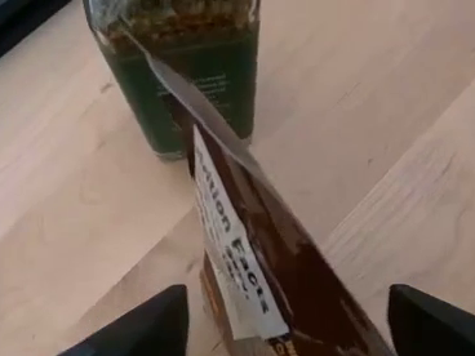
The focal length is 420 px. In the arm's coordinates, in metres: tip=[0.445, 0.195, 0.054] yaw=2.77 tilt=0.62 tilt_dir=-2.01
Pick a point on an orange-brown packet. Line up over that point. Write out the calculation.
Orange-brown packet: pixel (284, 323)
Spot straight below the gripper: (286, 309)
Offset right in the picture ≈ -0.008 m
Offset up in the picture ≈ -0.007 m
Picture right, in the arm's axes = (cos(yaw), sin(yaw)) = (cos(2.77), sin(2.77)) = (-0.932, 0.363)
Picture up, in the arm's axes = (-sin(yaw), cos(yaw)) = (-0.363, -0.932)
Move = offset right · picture right + offset up · picture up = -0.008 · (-0.932, 0.363) + (-0.007) · (-0.363, -0.932) = (0.010, 0.004) m
Goal = tip + move = (0.445, 0.195) + (0.010, 0.004) = (0.455, 0.199) m
Length of the move = √(0.010² + 0.004²) = 0.011 m
Lined up to begin with (within 0.02 m)? 0.011 < 0.02, so yes
